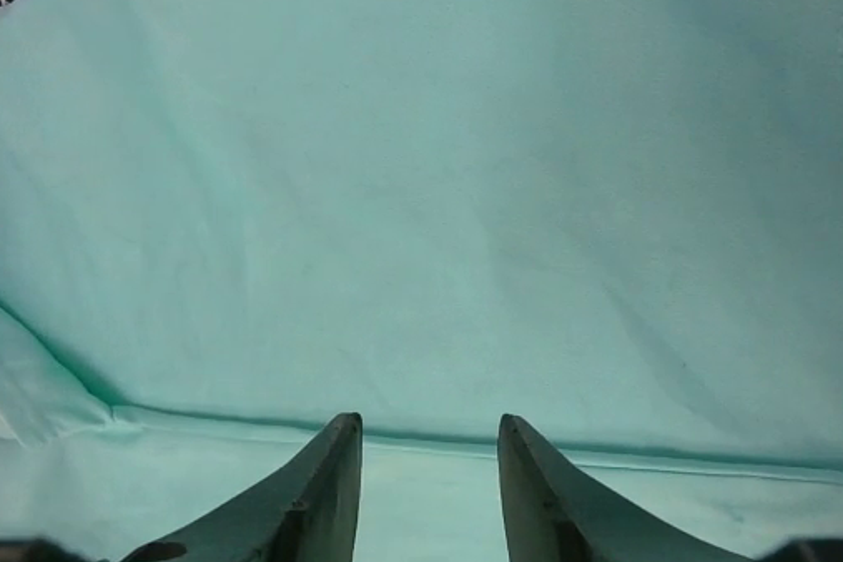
The lateral move that lines the hand up with the cloth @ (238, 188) is 3.2 inches left.
Relative to the camera, the cloth sits at a depth of 10.9 inches.
